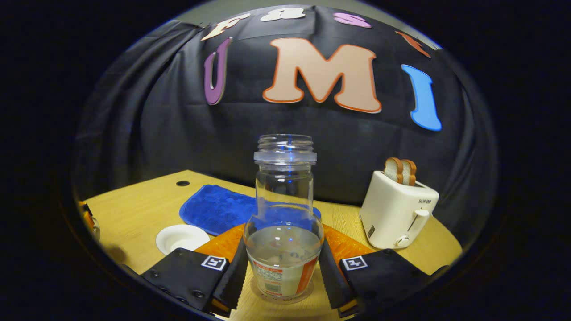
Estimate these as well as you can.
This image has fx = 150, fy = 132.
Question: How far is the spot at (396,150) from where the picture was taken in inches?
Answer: 13.2 in

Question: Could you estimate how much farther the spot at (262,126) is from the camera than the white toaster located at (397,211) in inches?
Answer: 9.5 in

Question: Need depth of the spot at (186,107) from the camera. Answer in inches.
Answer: 18.6 in

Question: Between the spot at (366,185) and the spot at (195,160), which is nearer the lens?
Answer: The spot at (366,185)

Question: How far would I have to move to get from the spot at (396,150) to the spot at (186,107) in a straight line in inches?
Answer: 32.5 in

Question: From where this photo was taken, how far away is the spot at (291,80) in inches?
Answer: 13.8 in

